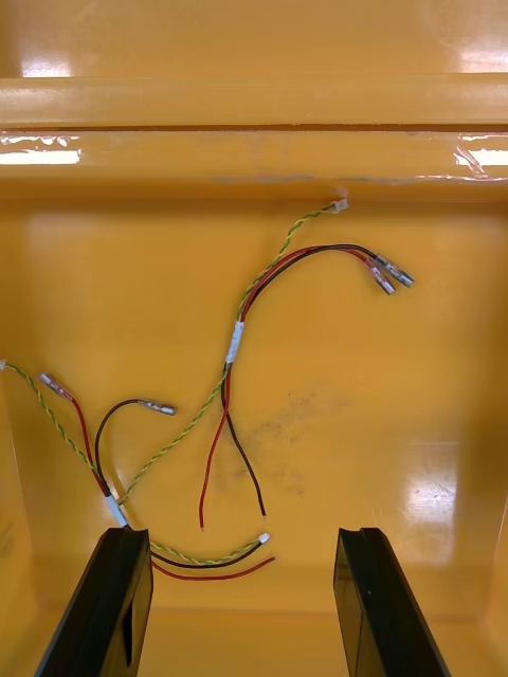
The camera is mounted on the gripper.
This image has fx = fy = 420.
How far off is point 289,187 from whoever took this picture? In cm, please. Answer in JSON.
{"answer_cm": 15.3}
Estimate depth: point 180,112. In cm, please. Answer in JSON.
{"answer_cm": 13.8}
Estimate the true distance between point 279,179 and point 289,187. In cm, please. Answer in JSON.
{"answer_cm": 1.0}
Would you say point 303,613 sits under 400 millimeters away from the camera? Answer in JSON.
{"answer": true}
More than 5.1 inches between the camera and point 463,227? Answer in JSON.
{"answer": true}
